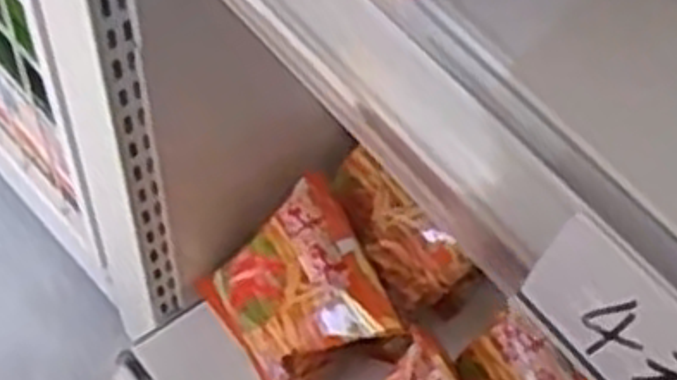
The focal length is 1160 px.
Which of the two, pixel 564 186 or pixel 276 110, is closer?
pixel 564 186

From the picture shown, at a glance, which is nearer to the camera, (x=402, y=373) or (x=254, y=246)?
(x=402, y=373)

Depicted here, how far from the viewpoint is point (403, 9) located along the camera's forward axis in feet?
1.15

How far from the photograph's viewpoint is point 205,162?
0.84 metres

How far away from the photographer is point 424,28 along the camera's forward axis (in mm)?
348

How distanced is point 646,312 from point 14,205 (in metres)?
0.84

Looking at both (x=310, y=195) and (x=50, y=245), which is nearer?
(x=310, y=195)

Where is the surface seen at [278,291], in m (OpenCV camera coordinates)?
(-0.042, 0.070, 0.805)

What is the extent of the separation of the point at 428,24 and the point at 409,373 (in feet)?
1.36

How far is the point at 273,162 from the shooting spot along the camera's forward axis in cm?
85.1

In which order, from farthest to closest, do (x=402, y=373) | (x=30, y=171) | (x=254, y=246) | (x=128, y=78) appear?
(x=30, y=171) → (x=254, y=246) → (x=402, y=373) → (x=128, y=78)

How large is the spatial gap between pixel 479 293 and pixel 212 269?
20.1 cm

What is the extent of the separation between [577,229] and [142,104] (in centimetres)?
41.7

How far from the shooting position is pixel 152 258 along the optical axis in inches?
32.12

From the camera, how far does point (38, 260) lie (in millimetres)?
1037

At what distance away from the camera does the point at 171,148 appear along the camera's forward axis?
830 millimetres

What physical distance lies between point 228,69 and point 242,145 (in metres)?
0.06

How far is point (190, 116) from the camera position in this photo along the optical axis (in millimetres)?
819

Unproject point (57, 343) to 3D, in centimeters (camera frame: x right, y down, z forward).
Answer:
(-23.8, 13.0, 99.6)

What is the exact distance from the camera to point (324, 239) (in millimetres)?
776

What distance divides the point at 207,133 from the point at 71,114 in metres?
0.10

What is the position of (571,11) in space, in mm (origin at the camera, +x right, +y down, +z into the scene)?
(71, -55, 352)

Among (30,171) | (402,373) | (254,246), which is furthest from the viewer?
(30,171)
